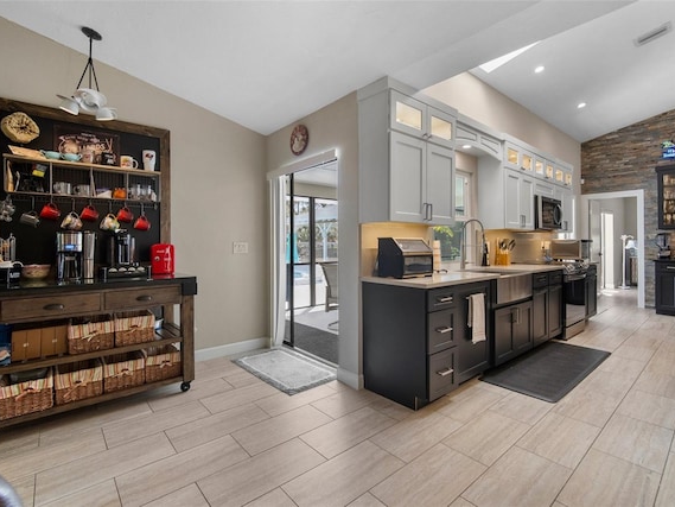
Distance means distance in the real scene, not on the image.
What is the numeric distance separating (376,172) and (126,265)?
223 centimetres

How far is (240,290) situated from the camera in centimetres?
388

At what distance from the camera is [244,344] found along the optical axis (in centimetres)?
390

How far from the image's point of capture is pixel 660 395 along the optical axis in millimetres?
2694

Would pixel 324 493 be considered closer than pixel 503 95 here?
Yes

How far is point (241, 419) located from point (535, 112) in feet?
19.9

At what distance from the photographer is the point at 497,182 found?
166 inches

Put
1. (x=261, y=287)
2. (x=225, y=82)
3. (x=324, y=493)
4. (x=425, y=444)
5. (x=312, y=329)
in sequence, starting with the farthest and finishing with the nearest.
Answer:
(x=312, y=329), (x=261, y=287), (x=225, y=82), (x=425, y=444), (x=324, y=493)

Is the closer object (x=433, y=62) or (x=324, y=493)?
(x=324, y=493)

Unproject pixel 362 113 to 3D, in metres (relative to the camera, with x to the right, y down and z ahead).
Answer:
(0.21, -1.19, 2.86)

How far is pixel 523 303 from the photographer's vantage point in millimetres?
3474

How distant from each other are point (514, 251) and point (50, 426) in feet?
18.2

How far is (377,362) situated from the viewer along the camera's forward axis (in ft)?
9.10

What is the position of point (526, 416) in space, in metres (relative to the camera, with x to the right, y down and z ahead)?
(1.35, 1.16, 2.39)

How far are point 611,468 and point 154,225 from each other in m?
3.86

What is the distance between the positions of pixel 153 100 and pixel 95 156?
0.78m

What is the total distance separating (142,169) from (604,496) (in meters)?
4.02

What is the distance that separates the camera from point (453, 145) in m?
3.25

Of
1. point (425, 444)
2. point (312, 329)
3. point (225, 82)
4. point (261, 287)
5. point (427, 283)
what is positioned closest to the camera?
point (425, 444)

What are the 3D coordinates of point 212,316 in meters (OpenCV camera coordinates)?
(-1.36, 0.69, 3.66)

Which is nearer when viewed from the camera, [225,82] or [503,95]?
[225,82]

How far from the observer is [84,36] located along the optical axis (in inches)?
104

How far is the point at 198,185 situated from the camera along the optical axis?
352 cm
